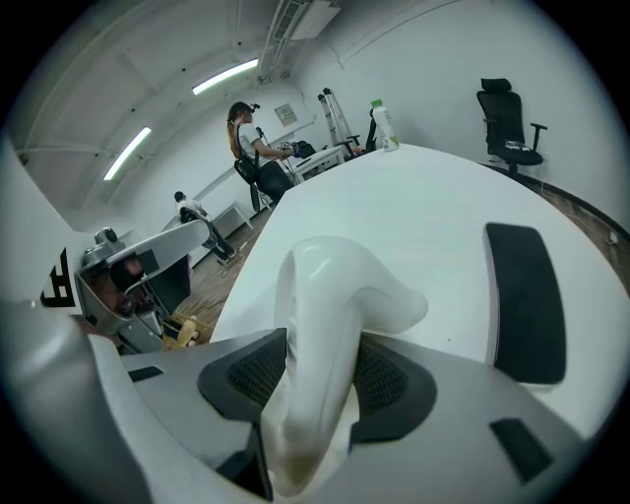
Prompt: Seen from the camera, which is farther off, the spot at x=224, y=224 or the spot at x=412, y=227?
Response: the spot at x=224, y=224

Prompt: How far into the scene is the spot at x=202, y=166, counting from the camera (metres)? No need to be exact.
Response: approximately 2.7 m

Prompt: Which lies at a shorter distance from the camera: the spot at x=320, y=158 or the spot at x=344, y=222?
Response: the spot at x=344, y=222

